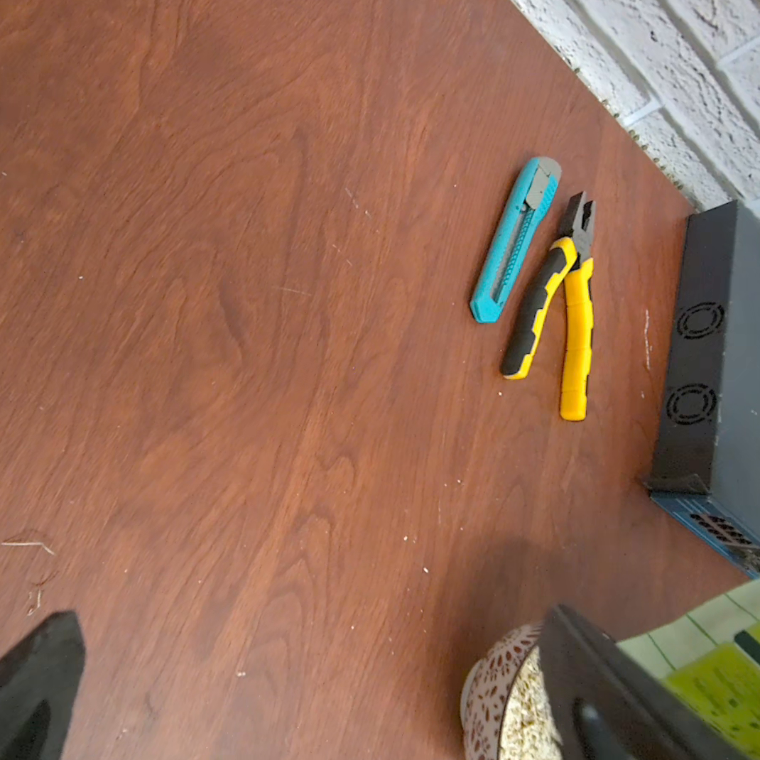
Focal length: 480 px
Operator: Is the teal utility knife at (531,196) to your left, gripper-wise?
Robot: no
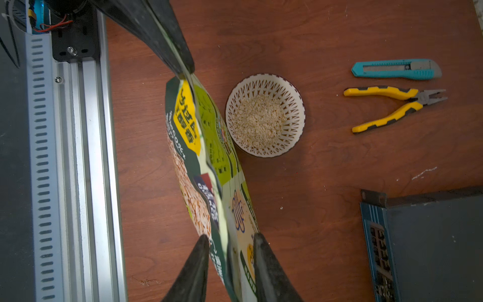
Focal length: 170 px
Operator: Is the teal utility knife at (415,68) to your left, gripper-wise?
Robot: no
